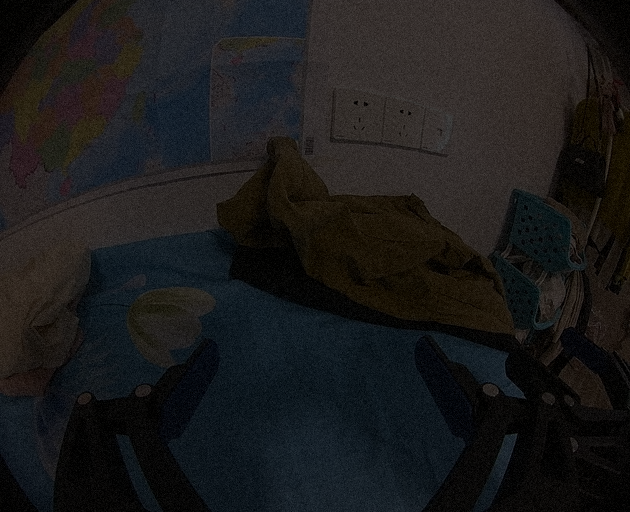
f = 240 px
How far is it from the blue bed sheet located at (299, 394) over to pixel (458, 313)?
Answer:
21.0 cm
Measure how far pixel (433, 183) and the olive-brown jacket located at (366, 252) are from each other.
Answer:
31.4 cm
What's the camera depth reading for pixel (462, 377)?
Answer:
7.0 cm
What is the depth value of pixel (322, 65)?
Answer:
29.6 cm
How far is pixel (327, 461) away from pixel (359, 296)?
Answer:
19.1 cm
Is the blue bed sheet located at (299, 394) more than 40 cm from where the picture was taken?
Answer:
No
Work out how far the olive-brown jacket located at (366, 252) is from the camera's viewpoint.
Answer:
27.9 cm
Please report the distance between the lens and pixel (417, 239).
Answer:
27.0 cm
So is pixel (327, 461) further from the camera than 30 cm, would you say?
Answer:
No
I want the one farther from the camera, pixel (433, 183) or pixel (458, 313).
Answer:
Pixel (433, 183)
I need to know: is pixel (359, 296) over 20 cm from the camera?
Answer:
Yes
